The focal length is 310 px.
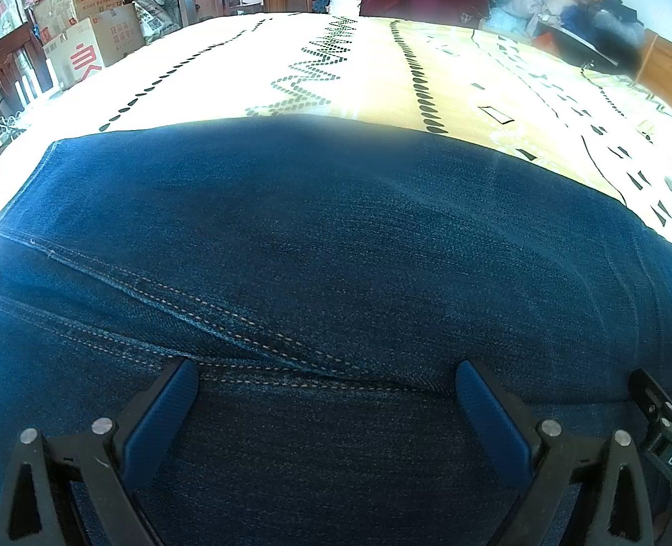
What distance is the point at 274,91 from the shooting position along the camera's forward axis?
313 millimetres

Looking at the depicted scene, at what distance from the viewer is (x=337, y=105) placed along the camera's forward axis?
297 millimetres

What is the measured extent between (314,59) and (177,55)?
30.8cm

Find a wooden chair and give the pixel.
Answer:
(4, 74)

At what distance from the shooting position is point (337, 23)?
610 mm

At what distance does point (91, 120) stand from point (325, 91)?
337 mm

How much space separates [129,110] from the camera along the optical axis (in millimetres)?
293

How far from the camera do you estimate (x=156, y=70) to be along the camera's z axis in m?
0.386

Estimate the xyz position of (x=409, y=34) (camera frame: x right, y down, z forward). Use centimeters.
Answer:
(20.3, -63.3, 60.5)

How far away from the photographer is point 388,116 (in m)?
0.291

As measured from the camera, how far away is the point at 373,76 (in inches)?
14.37

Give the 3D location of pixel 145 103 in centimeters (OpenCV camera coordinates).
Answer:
(-25.2, -23.1, 30.2)

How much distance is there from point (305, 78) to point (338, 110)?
10.7cm

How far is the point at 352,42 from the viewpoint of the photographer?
1.596ft

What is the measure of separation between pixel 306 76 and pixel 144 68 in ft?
1.188
